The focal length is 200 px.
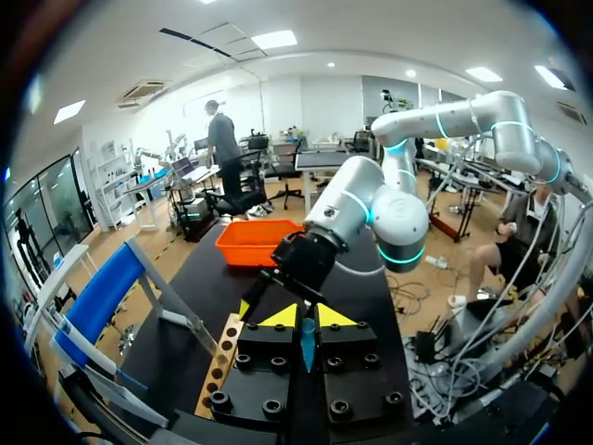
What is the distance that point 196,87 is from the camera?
3.177m

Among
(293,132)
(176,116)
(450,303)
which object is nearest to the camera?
(450,303)

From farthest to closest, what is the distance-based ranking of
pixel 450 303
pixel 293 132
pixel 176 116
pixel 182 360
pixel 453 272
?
pixel 176 116, pixel 293 132, pixel 453 272, pixel 450 303, pixel 182 360

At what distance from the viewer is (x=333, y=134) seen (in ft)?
12.233

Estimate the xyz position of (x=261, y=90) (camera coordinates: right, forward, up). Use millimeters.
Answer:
(-1168, 4092, 3719)

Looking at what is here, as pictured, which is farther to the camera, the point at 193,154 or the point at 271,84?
the point at 193,154

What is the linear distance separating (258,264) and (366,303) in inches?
13.57

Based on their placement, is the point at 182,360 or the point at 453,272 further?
the point at 453,272

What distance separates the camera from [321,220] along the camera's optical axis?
0.312m

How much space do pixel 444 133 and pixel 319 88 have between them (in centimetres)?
499.8

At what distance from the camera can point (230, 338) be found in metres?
0.307

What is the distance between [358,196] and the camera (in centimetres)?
32.8

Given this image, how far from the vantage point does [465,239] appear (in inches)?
73.27

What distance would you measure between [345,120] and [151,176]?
458.1cm

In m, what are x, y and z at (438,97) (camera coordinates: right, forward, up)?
(3.821, 3.701, 3.881)

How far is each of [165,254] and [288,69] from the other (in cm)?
444.1

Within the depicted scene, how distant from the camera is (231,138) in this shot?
1.898m

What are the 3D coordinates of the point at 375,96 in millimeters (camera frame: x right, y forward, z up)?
(1817, 4037, 3546)

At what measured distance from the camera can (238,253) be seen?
1.877 ft

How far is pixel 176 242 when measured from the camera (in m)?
2.156

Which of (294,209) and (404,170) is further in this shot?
(294,209)

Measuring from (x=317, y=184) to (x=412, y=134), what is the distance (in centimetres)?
255.5

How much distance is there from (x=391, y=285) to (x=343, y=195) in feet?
4.515
